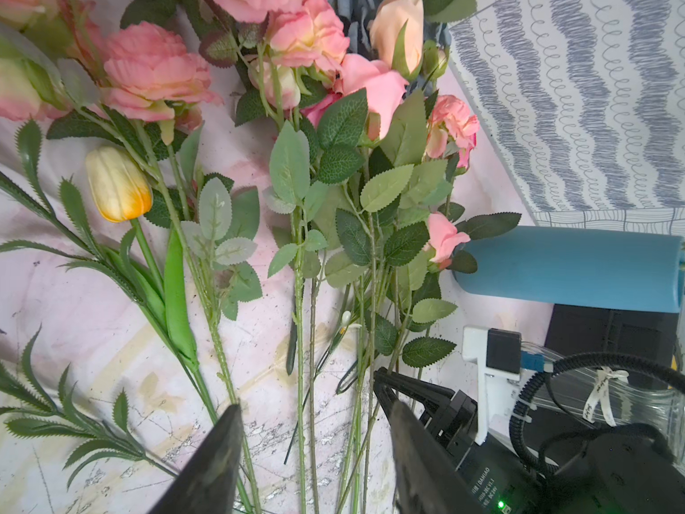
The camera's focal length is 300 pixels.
the point at 607,336 depth from viewpoint (m):
0.643
the point at 419,39 depth from viewpoint (m):
0.242
the point at 11,19 depth from viewpoint (m):
0.115
the point at 499,252 depth from viewpoint (m):
0.410
the point at 72,371 depth from viewpoint (m):
0.186
